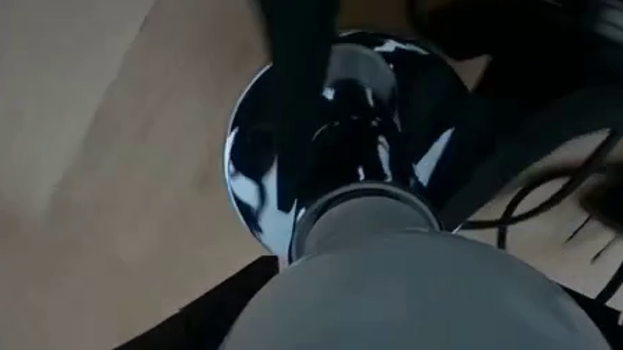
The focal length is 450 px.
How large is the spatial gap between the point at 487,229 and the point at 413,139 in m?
0.091

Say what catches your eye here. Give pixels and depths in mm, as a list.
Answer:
- white dome (416, 339): 61 mm

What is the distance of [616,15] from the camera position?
0.387ft

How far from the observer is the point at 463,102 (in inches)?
6.51

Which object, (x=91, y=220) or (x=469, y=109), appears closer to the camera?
(x=469, y=109)

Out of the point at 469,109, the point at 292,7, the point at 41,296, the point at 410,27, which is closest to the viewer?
the point at 292,7

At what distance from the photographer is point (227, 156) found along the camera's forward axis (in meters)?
0.205

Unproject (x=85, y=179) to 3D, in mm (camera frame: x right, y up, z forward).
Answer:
(-103, -2, 210)

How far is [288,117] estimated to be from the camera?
15.1 centimetres

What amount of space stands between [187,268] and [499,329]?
191 millimetres

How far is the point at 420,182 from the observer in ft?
0.562

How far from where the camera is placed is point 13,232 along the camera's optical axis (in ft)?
0.709

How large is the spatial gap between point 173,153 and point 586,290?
0.242 m

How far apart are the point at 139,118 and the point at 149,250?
66 millimetres

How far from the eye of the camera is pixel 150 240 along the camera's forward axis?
22.2cm

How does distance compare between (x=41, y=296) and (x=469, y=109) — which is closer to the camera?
(x=469, y=109)

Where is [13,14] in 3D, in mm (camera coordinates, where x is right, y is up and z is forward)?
(-117, 63, 184)

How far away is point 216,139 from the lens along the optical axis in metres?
0.207
